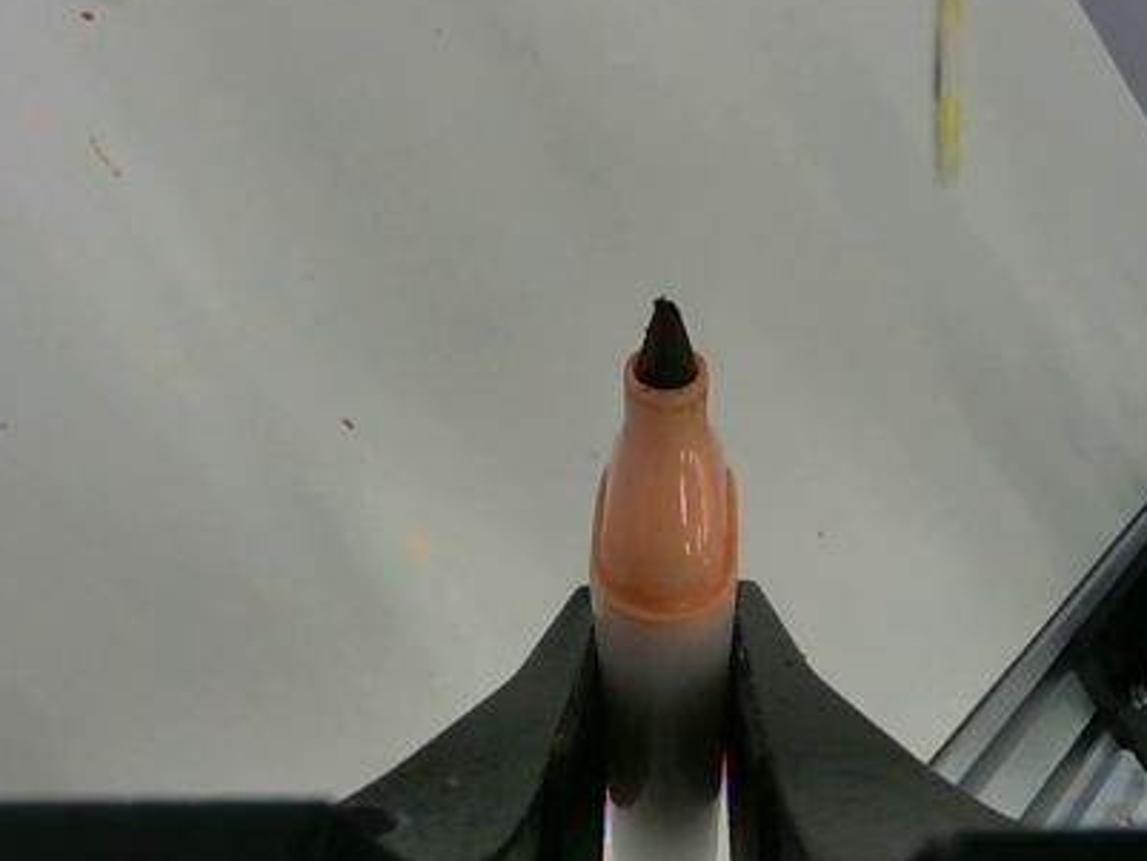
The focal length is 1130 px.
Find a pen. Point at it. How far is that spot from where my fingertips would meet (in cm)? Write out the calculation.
Where the fingertips would meet: pixel (660, 609), depth ≈ 14.9 cm
Pen: pixel (667, 513), depth ≈ 9.9 cm
Forward = object depth − fingertip depth = 9.9 − 14.9 = -5.0 cm
Right of the fingertips ≈ 0.1 cm
Down from the fingertips ≈ -1.5 cm
Distance = √(forward² + right² + down²) = √((-5.0)² + 0.1² + (-1.5)²) = 5.2 cm
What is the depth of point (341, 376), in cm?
32.8
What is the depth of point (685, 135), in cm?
44.1
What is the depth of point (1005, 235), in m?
0.548
